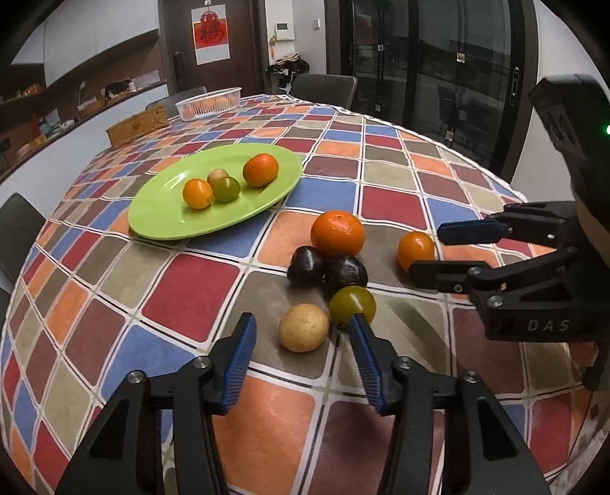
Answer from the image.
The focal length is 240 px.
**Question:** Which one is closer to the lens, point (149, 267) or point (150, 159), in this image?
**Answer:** point (149, 267)

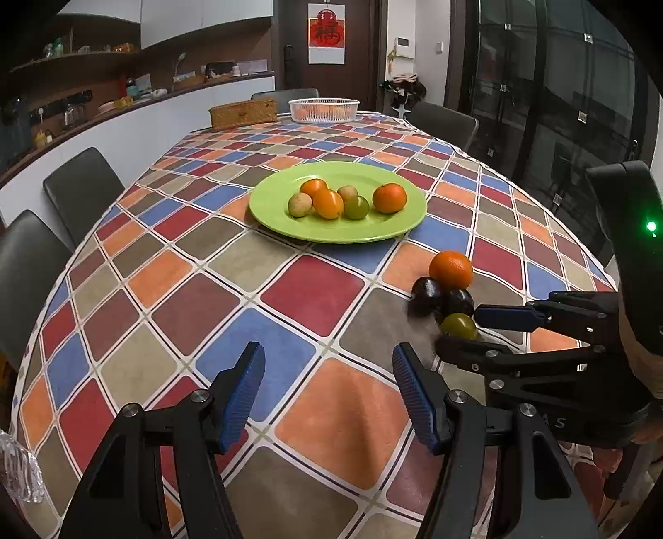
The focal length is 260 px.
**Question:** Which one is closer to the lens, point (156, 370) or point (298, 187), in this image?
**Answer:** point (156, 370)

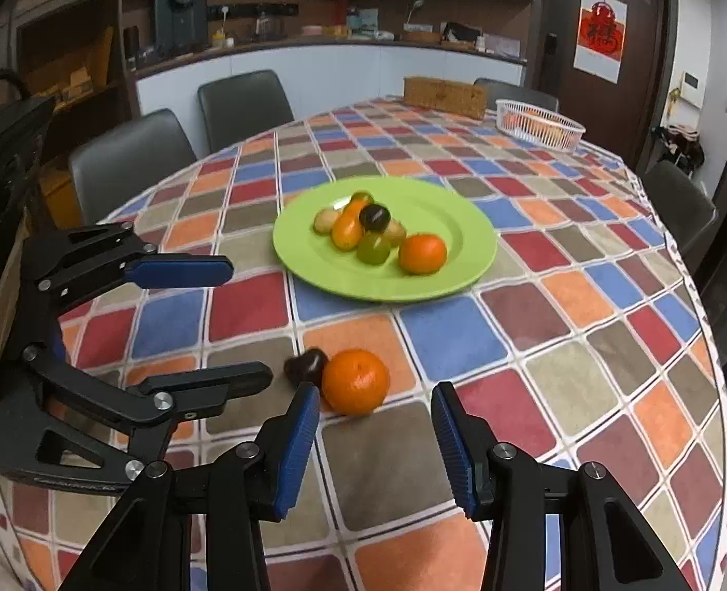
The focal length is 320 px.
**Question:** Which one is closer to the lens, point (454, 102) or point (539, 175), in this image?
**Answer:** point (539, 175)

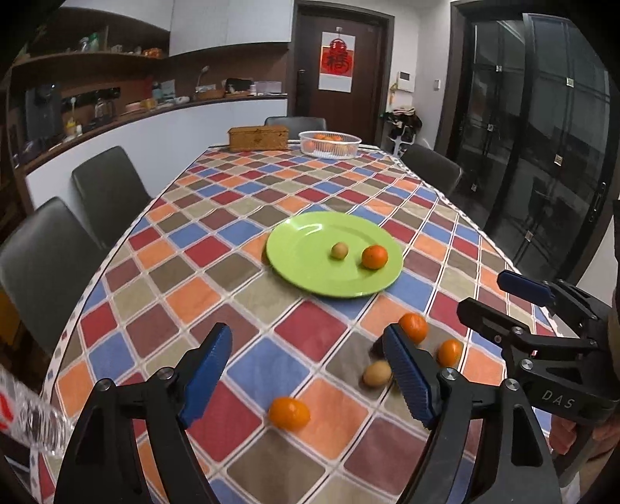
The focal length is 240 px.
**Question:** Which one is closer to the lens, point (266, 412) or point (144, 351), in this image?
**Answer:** point (266, 412)

